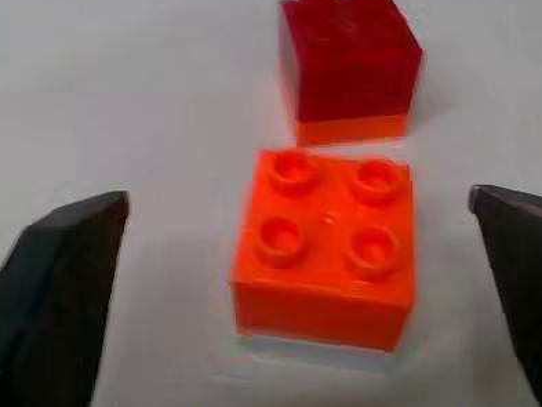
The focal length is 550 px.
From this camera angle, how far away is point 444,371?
110 millimetres

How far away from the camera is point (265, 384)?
0.11 m

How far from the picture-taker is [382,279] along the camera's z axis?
9.9cm

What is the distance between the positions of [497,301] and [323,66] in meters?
0.06

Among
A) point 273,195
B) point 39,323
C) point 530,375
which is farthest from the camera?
point 273,195

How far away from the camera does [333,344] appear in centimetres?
11.2

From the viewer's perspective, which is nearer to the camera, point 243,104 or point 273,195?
point 273,195

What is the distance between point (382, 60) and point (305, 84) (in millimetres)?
20

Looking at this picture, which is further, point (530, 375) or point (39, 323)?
point (530, 375)

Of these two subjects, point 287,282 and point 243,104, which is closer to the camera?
point 287,282

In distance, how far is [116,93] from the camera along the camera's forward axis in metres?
0.16

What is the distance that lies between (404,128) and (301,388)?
7.8 cm

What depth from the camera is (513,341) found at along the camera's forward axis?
0.290ft

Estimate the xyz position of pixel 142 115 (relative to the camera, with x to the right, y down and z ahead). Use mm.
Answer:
(-37, -25, 154)

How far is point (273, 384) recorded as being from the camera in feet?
0.35

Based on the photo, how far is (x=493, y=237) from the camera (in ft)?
0.30

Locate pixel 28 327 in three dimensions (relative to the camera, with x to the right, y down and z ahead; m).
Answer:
(-0.028, 0.014, 0.062)

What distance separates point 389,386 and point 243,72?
101 mm

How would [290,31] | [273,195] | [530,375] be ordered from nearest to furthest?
[530,375], [273,195], [290,31]

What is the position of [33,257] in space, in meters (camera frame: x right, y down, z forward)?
(-0.031, 0.007, 0.070)

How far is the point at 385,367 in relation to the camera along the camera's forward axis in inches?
4.34

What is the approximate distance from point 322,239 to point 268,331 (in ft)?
0.08
